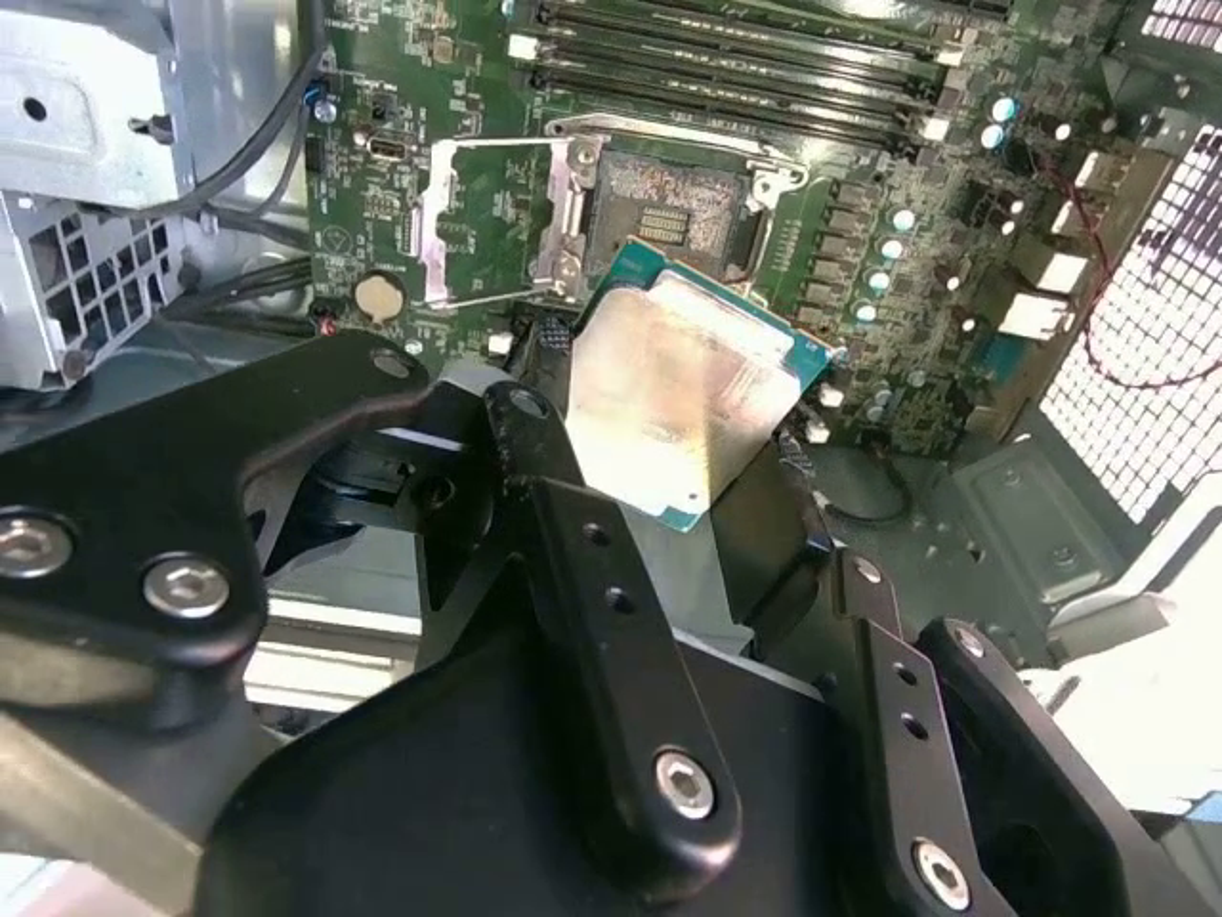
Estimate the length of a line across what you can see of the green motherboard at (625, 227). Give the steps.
Physical size ≈ 30.1 cm
Opposite edges: (312, 227), (1074, 227)
Apparent size = 1074 − 312 = 762 px
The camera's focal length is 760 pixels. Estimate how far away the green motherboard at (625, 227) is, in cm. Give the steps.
Distance from the camera = focal length × physical size / apparent size = 760 × 30.1 / 762 = 30.0 cm
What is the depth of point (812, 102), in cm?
27.7
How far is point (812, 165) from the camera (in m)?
0.29
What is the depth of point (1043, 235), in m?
0.29
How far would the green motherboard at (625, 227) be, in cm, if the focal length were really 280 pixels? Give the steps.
Distance from the camera = focal length × physical size / apparent size = 280 × 30.1 / 762 = 11.1 cm
